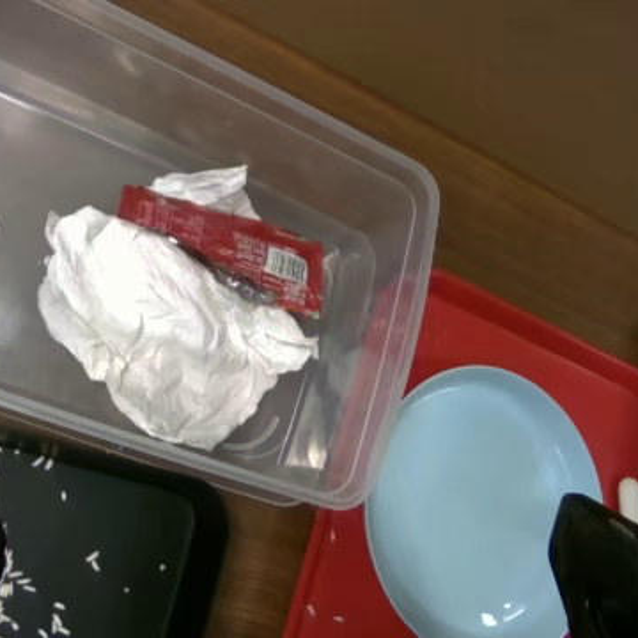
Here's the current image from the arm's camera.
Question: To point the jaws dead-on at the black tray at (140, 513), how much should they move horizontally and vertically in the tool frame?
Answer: To center the black tray at (140, 513) on the tool axis, the gripper moves 7.5 cm left and 16.2 cm down.

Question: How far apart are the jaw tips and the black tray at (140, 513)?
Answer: The fingertips are 24.4 cm from the black tray at (140, 513).

